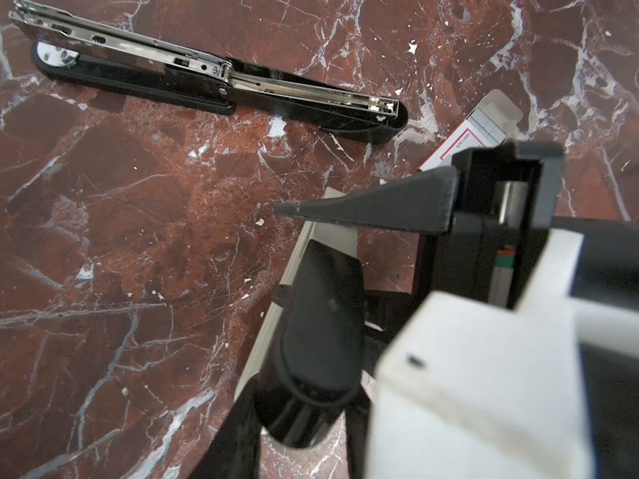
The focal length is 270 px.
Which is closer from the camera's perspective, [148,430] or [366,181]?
[148,430]

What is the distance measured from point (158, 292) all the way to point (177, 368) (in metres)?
0.05

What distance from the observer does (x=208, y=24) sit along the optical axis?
230 millimetres

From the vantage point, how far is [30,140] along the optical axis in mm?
185

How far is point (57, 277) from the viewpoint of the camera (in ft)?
0.57

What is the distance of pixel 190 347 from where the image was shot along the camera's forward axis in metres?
0.18

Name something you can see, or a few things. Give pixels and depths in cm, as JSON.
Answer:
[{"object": "black stapler", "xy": [212, 79], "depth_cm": 19.1}, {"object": "staples", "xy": [492, 124], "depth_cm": 25.5}]

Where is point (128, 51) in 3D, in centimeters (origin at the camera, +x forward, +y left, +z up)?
(18.0, 13.5, 12.4)

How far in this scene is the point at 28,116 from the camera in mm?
187

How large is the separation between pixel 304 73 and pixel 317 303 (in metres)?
0.22

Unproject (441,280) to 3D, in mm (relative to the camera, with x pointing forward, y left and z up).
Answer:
(98, -43, -13)

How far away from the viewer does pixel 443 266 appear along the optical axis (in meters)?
0.10

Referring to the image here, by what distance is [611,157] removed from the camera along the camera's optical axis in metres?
0.29

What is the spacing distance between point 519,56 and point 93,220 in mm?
417

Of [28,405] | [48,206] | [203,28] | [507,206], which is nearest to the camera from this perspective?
[507,206]

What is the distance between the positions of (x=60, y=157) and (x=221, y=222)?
0.412 ft

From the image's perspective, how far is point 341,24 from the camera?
0.839 ft

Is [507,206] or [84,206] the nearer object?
[507,206]
